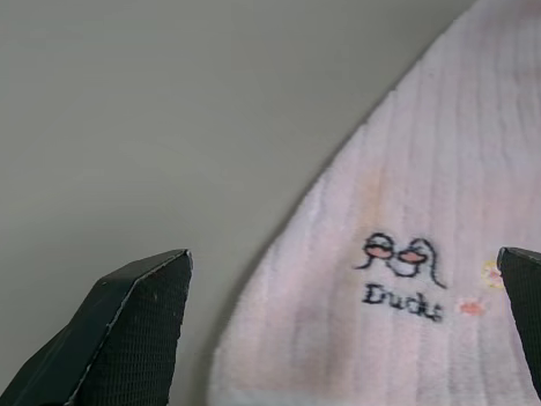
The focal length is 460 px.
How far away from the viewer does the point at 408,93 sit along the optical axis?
25.1 centimetres

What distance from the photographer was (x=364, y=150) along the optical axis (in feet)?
0.727

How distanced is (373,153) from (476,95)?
0.087m

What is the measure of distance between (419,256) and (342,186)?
47mm

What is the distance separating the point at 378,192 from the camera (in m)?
0.208

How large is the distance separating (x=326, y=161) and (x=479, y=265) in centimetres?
8.5

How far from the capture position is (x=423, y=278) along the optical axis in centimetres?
18.1

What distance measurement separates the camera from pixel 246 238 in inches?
7.57

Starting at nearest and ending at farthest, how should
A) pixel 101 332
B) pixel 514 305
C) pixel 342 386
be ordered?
pixel 101 332 < pixel 514 305 < pixel 342 386

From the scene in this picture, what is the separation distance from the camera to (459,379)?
0.508 feet

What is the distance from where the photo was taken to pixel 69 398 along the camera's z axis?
57mm

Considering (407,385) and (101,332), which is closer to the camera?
(101,332)

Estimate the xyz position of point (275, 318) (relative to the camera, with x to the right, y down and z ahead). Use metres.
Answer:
(0.002, 0.043, 0.168)

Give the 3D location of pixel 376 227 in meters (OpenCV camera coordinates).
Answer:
(0.046, 0.011, 0.196)

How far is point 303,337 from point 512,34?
257mm

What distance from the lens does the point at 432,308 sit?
0.172 meters

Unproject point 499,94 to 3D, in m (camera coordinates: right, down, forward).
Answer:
(0.134, -0.064, 0.260)

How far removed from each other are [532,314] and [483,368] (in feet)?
0.285

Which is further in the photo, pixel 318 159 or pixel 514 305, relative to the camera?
pixel 318 159

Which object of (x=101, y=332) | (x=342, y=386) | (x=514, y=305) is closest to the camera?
(x=101, y=332)

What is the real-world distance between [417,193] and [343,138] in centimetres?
4.9

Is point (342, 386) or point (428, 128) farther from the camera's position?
point (428, 128)

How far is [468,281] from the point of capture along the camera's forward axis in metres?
0.181
